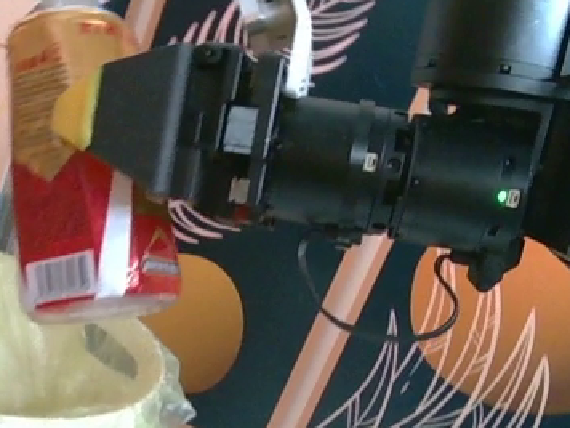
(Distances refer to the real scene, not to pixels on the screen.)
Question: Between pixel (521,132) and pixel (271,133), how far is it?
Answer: approx. 10.2 cm

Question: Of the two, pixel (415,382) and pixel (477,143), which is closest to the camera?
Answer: pixel (477,143)

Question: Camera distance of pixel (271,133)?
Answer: approx. 26.1 cm

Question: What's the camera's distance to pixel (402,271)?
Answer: approx. 70.2 cm

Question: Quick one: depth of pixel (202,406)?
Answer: approx. 76.6 cm

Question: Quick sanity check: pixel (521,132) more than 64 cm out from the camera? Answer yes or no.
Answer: no

